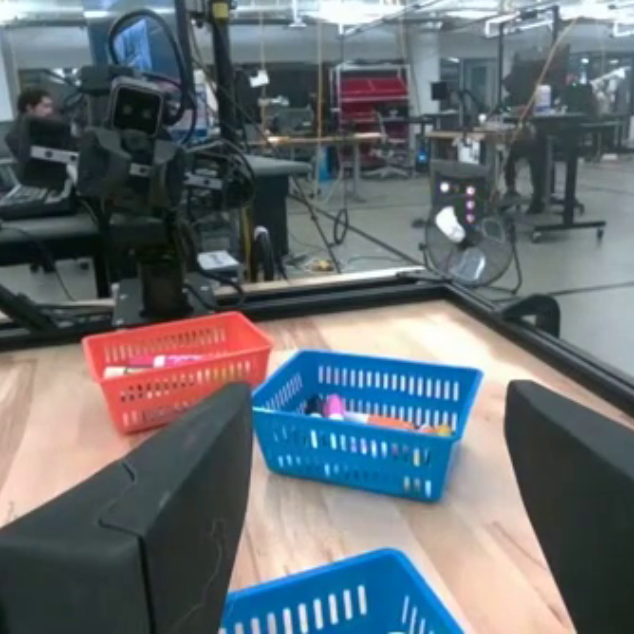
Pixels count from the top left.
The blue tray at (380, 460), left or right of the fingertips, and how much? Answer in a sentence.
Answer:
Relative to the jaws, the side-to-side position of the blue tray at (380, 460) is 28 mm right.
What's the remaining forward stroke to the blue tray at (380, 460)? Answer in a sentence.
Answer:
In the gripper's forward direction, the gap from the tips to the blue tray at (380, 460) measures 242 mm.
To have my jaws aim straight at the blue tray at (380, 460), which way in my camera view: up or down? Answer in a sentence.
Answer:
For pointing at the blue tray at (380, 460), the required shift in the wrist image is down.
